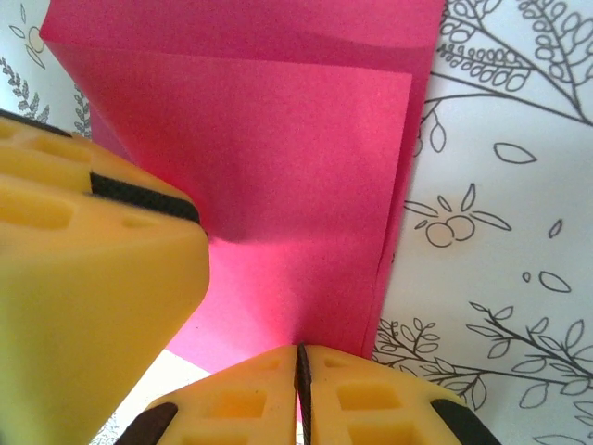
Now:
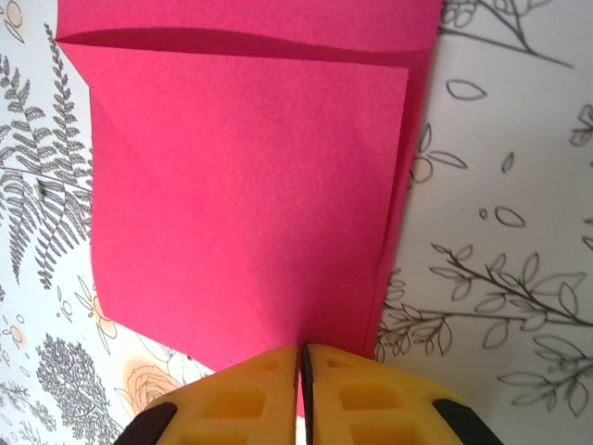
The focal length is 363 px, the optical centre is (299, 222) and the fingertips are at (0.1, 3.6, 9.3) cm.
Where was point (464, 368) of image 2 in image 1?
[498, 425]
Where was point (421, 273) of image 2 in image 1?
[456, 329]
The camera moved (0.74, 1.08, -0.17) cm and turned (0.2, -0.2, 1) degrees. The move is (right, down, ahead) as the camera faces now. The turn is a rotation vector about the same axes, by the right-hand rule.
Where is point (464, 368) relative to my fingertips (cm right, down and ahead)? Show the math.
Match in image 1: (498, 425)
Lens distortion: small
With the camera's turn undone = (498, 425) rotated by (-0.2, 0.2, -1) degrees = (504, 424)
Parallax in y = 424 − 368 = 56 px
Pixels from centre = 424 − 222 = 202 px
Depth = (focal length × move down − pixels from centre × move ahead) / parallax = (363 × 1.08 − 202 × (-0.17)) / 56 = (392.04 − (-34.34)) / 56 = 426.38 / 56 = 7.6 cm
Right of the camera = (x − centre x) × depth / focal length = (464 − 299) × 7.6 / 363 = 3.5 cm
Down from the camera = (y − centre y) × depth / focal length = (368 − 222) × 7.6 / 363 = 3.1 cm
From the fingertips = (right, down, depth) − fingertips = (3.5, 3.1, 7.6) − (0.1, 3.6, 9.3) = (3.4, -0.5, -1.7) cm
Between the fingers? maybe
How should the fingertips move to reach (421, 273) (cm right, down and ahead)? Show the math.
Match in image 1: (456, 329)
Lens distortion: small
With the camera's turn undone = (456, 329) rotated by (-0.2, 0.2, -1) degrees = (460, 328)
Parallax in y = 328 − 273 = 55 px
Pixels from centre = 328 − 222 = 106 px
Depth = (focal length × move down − pixels from centre × move ahead) / parallax = (363 × 1.08 − 106 × (-0.17)) / 55 = (392.04 − (-18.02)) / 55 = 410.06 / 55 = 7.5 cm
Right of the camera = (x − centre x) × depth / focal length = (421 − 299) × 7.5 / 363 = 2.5 cm
Down from the camera = (y − centre y) × depth / focal length = (273 − 222) × 7.5 / 363 = 1.1 cm
From the fingertips = (right, down, depth) − fingertips = (2.5, 1.1, 7.5) − (0.1, 3.6, 9.3) = (2.4, -2.5, -1.8) cm
Between the fingers? no
